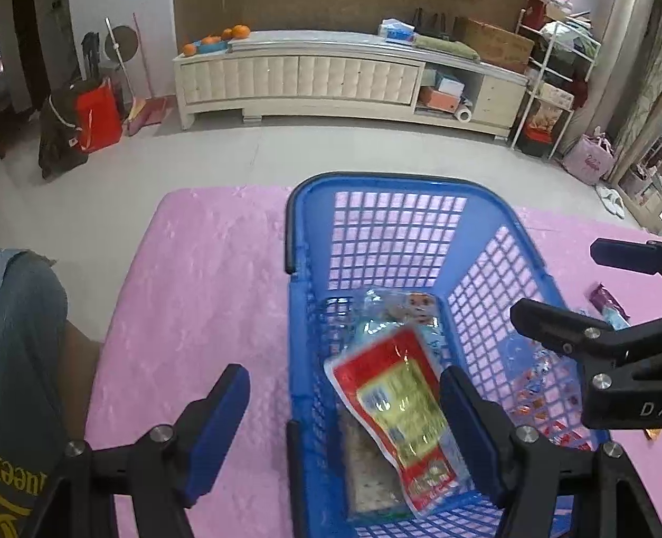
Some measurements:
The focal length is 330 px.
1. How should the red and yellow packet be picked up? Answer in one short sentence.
Grip it gently by an edge so the packaging doesn't tear.
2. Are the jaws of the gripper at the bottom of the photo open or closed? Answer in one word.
Open
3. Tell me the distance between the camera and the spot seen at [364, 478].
Approx. 7.7 inches
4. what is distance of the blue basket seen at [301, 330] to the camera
Approx. 6.1 inches
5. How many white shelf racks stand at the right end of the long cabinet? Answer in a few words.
Just one
